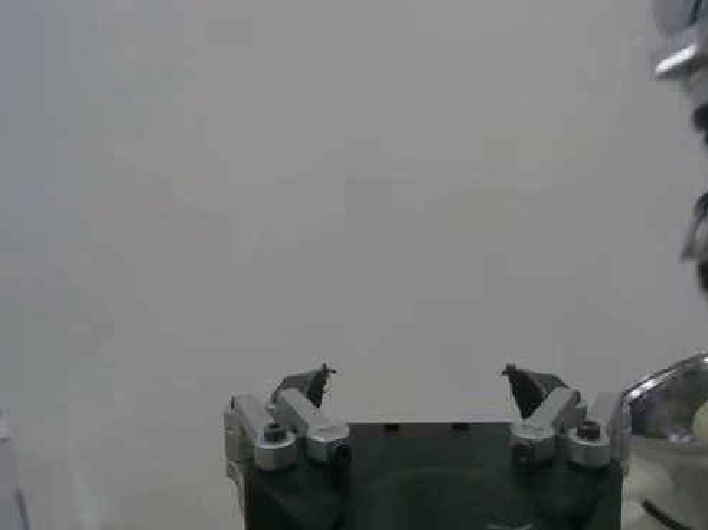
Pixel (173,507) is at a depth of 26.5 inches.
The distance from pixel (178,398) to pixel (515,85) is 25.3 inches.
The estimated distance from pixel (613,313) to pixel (173,507) is 26.6 inches.
From the lens, pixel (80,196) is about 27.2 inches away.
A string stretched from pixel (80,196) to pixel (42,257) would measure 3.9 inches.
The camera sees pixel (178,398) at a depth of 26.7 inches.
